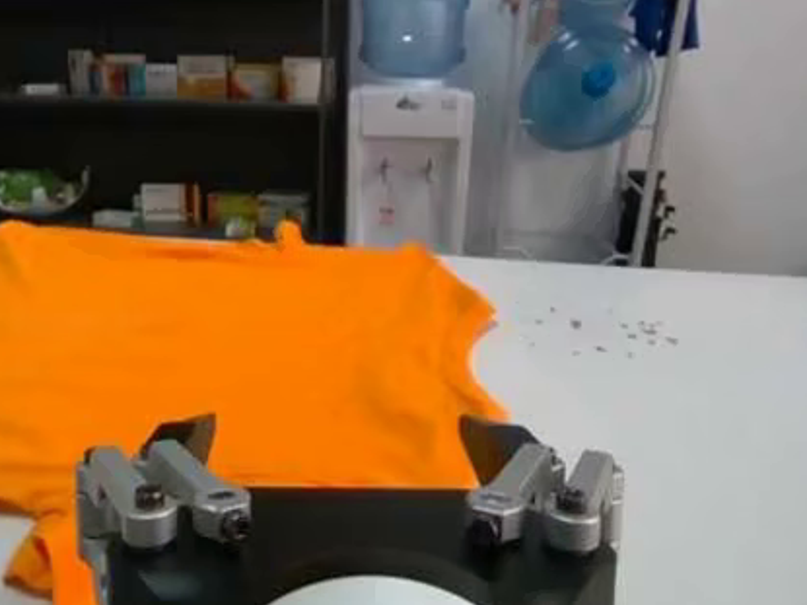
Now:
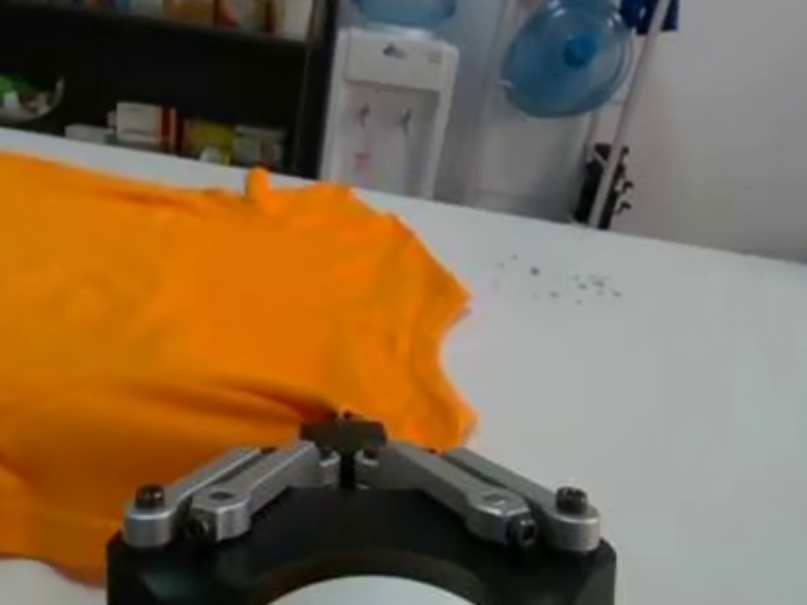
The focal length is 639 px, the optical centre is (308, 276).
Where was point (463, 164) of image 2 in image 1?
[492, 207]
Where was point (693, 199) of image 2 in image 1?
[742, 216]
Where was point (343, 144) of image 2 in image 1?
[366, 202]
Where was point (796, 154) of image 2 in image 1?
out of view
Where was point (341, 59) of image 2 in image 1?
[355, 117]
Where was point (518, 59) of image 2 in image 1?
[535, 96]
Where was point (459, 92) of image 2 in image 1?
[479, 136]
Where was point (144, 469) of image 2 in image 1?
out of view
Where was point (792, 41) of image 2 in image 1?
out of view
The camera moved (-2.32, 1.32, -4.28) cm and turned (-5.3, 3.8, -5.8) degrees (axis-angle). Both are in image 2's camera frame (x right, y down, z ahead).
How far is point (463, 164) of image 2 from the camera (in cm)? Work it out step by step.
Match in image 1: (492, 207)
Lens distortion: small
With the camera's turn undone = (492, 207) rotated by (5.3, -3.8, 5.8) degrees = (458, 165)
Parallax in x = 458 - 463 = -5 px, too small to triangulate
Estimated depth ~ 195.7 cm
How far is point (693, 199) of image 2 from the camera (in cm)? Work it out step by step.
Match in image 1: (742, 216)
Lens distortion: small
With the camera's turn undone = (742, 216) rotated by (5.3, -3.8, 5.8) degrees = (693, 200)
Parallax in y = 200 - 199 = 1 px, too small to triangulate
Estimated depth ~ 193.0 cm
